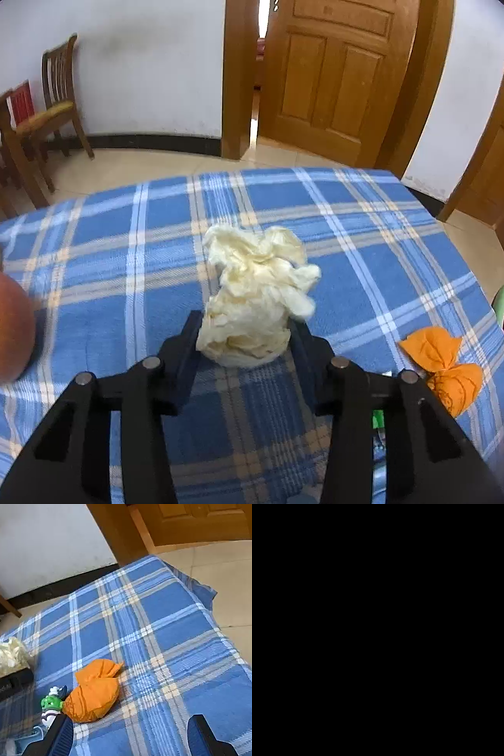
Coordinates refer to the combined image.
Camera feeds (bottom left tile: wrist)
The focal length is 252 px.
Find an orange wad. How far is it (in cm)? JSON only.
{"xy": [93, 691], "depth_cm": 20.3}
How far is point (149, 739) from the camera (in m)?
0.182
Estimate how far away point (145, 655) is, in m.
0.242
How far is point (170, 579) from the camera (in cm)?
31.1
